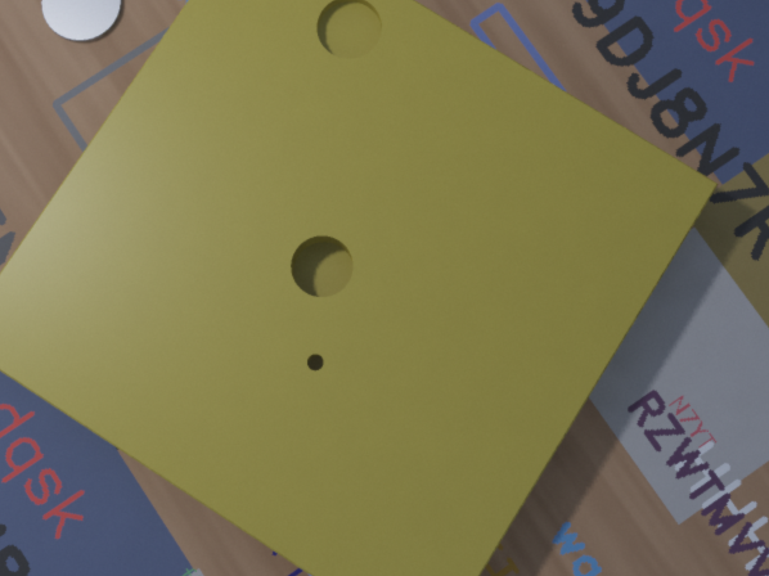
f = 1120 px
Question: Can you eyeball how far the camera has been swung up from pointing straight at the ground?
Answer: 8°.

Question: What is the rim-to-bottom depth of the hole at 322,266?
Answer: 1.0 centimetres.

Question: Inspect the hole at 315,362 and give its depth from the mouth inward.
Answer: 0.7 centimetres.

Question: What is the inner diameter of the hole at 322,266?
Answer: 1.8 centimetres.

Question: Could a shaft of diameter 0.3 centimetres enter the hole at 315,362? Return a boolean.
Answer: True

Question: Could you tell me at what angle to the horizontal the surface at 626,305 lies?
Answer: 0°.

